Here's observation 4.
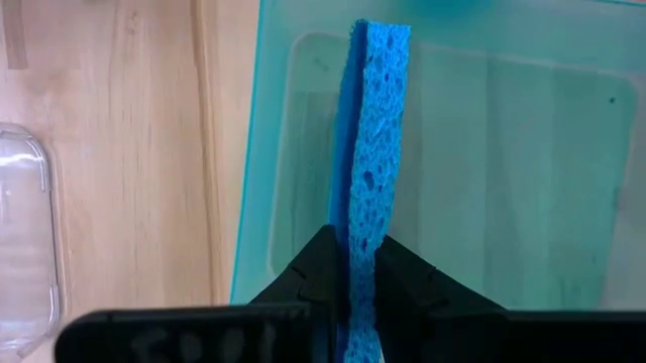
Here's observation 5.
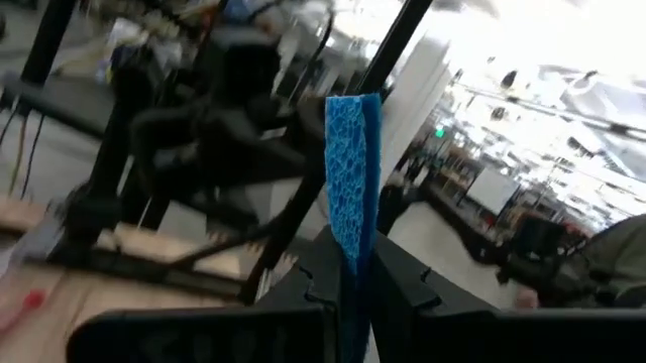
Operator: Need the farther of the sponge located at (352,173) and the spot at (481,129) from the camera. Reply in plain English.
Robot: As for the sponge located at (352,173) and the spot at (481,129), the farther away is the spot at (481,129).
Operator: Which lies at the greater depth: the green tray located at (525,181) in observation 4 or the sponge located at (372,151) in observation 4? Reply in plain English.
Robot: Of the green tray located at (525,181) in observation 4 and the sponge located at (372,151) in observation 4, the one with the larger depth is the green tray.
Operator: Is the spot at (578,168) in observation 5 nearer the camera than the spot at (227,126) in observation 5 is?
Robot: no
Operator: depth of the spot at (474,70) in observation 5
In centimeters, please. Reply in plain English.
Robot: The spot at (474,70) in observation 5 appears at a camera distance of 429.1 centimeters.
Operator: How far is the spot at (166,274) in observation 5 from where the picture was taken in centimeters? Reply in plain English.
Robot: In camera coordinates, the spot at (166,274) in observation 5 has a depth of 70.8 centimeters.
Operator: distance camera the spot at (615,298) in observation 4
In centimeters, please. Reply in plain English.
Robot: The camera depth at the spot at (615,298) in observation 4 is 23.0 centimeters.
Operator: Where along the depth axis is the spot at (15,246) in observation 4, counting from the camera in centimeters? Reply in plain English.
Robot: The camera sees the spot at (15,246) in observation 4 at a depth of 21.0 centimeters.
